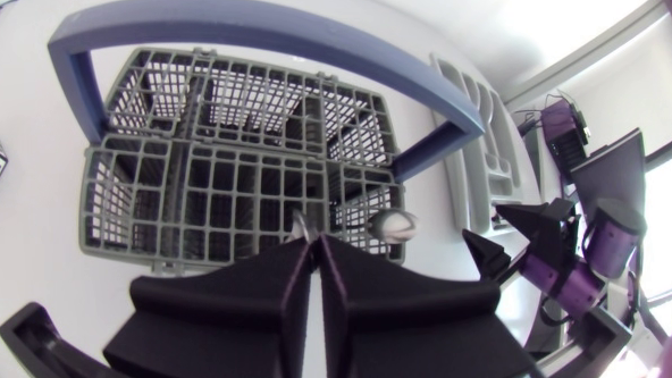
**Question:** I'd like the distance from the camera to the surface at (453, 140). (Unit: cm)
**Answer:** It's 14.2 cm away.

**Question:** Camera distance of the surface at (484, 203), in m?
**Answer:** It's roughly 0.415 m from the lens.

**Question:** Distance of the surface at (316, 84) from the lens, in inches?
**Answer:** The camera is 7.5 in from the surface at (316, 84).

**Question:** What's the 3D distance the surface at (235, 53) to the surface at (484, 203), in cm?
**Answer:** approx 47.4 cm

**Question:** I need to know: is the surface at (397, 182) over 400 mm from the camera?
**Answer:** no

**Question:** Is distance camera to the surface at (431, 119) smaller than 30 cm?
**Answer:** no

